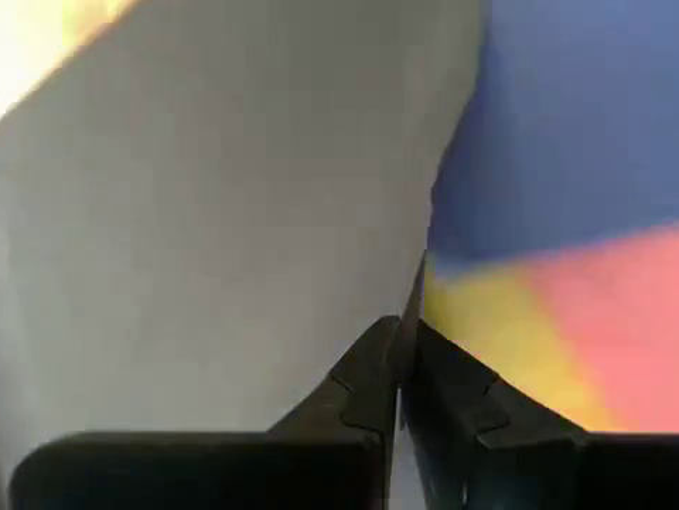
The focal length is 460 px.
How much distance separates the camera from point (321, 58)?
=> 0.170 m, roughly.
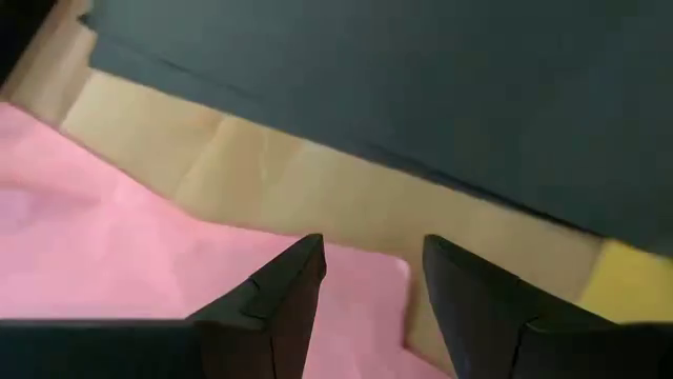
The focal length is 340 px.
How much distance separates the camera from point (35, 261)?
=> 0.176 m, roughly.
